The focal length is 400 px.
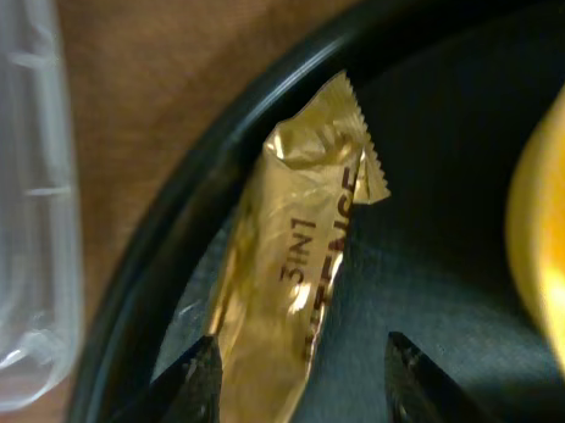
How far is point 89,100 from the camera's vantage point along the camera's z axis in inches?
5.83

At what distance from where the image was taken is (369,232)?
4.93 inches

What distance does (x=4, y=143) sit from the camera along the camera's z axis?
0.482 ft

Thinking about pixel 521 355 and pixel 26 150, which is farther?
pixel 26 150

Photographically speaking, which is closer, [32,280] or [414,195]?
[414,195]

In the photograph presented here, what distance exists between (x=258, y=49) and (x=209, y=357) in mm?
101

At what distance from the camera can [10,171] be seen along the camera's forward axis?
14.7cm

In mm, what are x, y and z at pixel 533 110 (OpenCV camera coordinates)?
(77, -31, 117)

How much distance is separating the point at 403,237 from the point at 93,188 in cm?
10.9

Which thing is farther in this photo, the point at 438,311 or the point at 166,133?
the point at 166,133

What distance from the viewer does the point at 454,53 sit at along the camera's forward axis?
0.122 m

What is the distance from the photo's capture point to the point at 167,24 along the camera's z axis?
0.144 meters

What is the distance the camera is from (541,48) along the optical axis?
0.383ft

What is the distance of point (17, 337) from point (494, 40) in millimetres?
190

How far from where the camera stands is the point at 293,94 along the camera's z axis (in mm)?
126

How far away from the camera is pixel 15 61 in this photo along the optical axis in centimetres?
14.9

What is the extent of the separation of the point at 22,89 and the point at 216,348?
124 mm

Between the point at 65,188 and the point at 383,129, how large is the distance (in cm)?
11.3

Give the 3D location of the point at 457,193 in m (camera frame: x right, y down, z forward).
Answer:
(0.055, -0.006, 0.121)

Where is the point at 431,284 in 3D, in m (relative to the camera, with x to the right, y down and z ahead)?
(0.047, 0.023, 0.122)

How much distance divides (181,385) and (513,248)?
101mm
